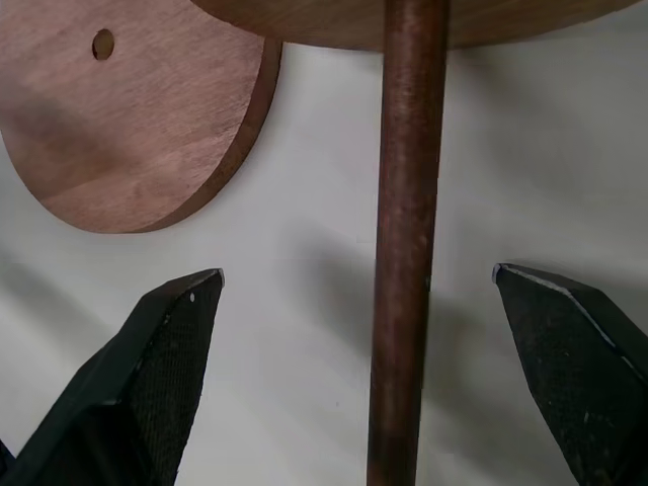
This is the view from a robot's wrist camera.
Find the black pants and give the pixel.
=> Not in the image.
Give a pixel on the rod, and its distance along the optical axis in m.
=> column 404, row 253, 0.07 metres
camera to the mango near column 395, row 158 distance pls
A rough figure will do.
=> Mango not found.
